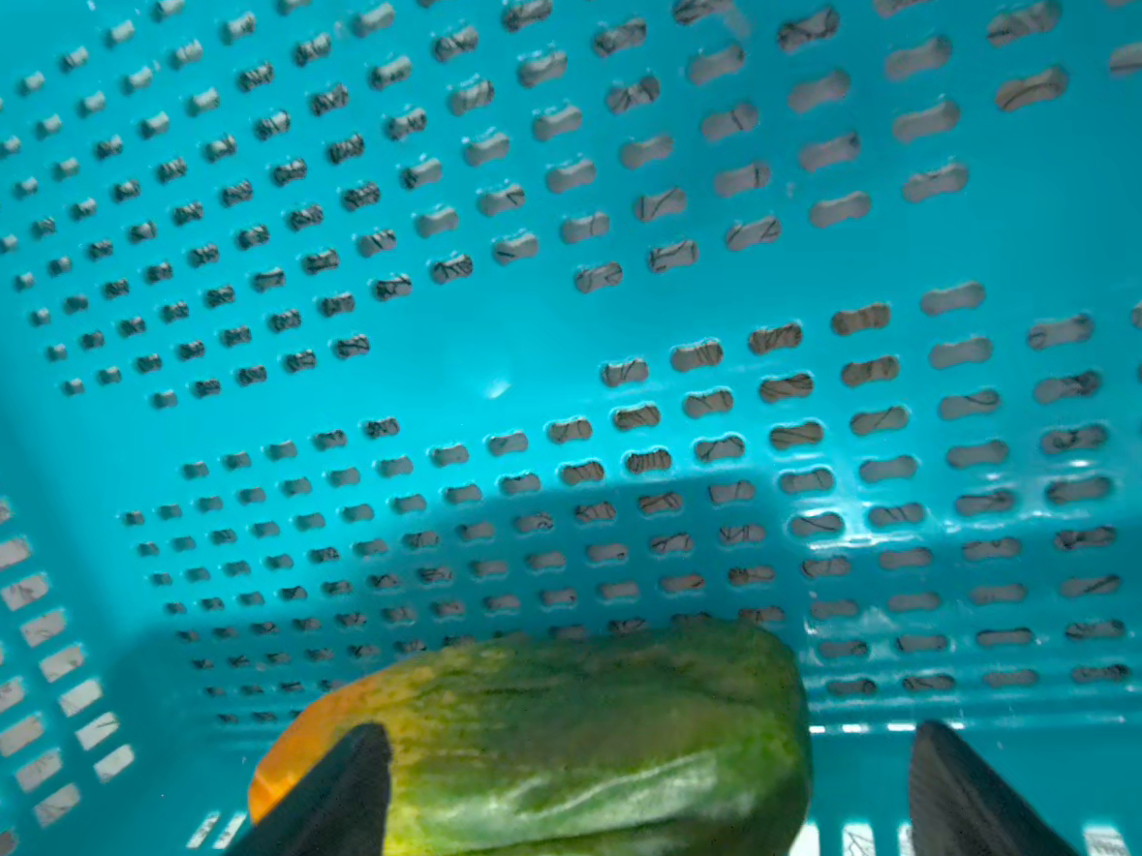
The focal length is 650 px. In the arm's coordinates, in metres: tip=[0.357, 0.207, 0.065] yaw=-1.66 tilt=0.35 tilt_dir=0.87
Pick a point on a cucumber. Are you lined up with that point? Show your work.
Cucumber: at (599, 773)
Where the gripper would land: (698, 609)
Offset right in the image ≈ -0.012 m
Offset up in the image ≈ -0.014 m
Image right, in the arm's axes = (cos(yaw), sin(yaw)) = (cos(-1.66), sin(-1.66)) = (-0.089, -0.996)
Image up, in the arm's axes = (-sin(yaw), cos(yaw)) = (0.996, -0.089)
Move = offset right × image right + offset up × image up = -0.012 × (-0.089, -0.996) + (-0.014) × (0.996, -0.089) = (-0.013, 0.013) m
Goal = tip + move = (0.357, 0.207) + (-0.013, 0.013) = (0.344, 0.220) m
Distance to move = √((-0.013)² + 0.013²) = 0.018 m
Lined up (within 0.02 m)? 0.018 < 0.02, so yes
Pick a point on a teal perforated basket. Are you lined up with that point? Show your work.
Teal perforated basket: at (915, 248)
Where the gripper would land: (698, 609)
Offset right in the image ≈ 0.034 m
Offset up in the image ≈ 0.066 m
Image right, in the arm's axes = (cos(yaw), sin(yaw)) = (cos(-1.66), sin(-1.66)) = (-0.089, -0.996)
Image up, in the arm's axes = (-sin(yaw), cos(yaw)) = (0.996, -0.089)
Move = offset right × image right + offset up × image up = 0.034 × (-0.089, -0.996) + 0.066 × (0.996, -0.089) = (0.063, -0.040) m
Goal = tip + move = (0.357, 0.207) + (0.063, -0.040) = (0.420, 0.167) m
Distance to move = √(0.063² + (-0.040)²) = 0.075 m
Lined up (within 0.02 m)? 0.075 ≥ 0.02, so no
